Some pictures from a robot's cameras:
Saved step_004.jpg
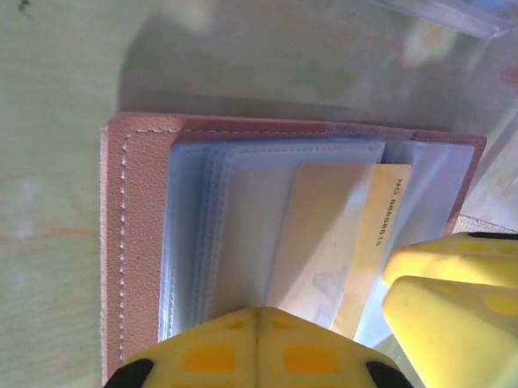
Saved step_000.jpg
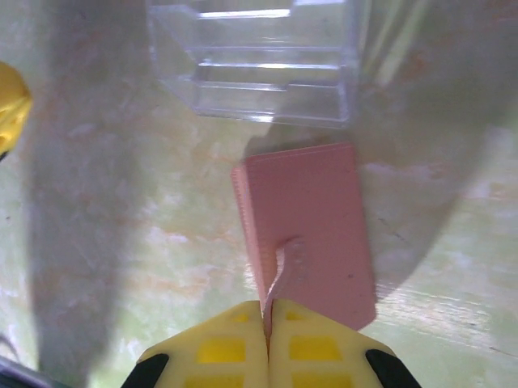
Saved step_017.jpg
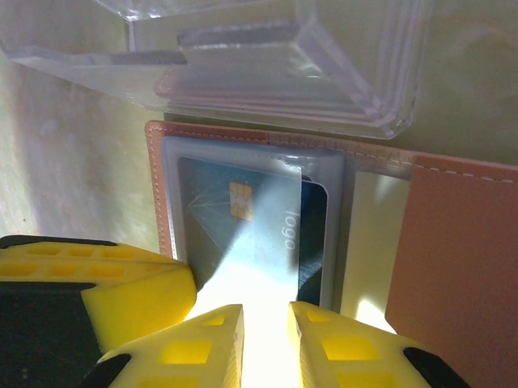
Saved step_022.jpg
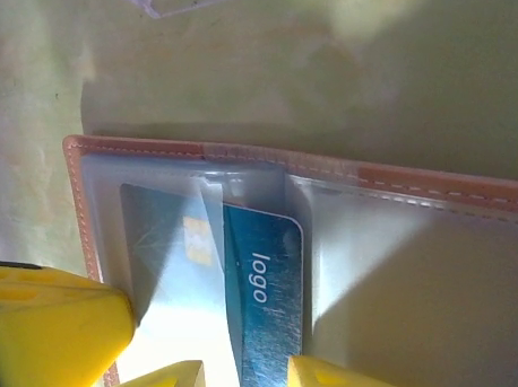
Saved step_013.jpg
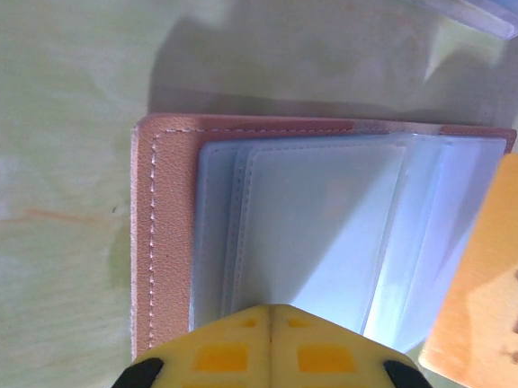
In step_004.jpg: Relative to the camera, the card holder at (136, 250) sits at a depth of 3 in.
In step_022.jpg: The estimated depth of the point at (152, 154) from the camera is 5 in.
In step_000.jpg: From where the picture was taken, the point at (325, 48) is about 7 in away.
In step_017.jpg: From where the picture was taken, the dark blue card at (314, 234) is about 3 in away.
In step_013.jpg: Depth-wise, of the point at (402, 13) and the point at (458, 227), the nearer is the point at (402, 13).
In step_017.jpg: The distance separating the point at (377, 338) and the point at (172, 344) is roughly 2 in.
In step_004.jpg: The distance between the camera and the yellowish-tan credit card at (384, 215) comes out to 5 in.
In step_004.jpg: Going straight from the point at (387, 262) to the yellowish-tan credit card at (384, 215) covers 1 in.
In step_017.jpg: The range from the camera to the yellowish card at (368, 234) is 3 in.
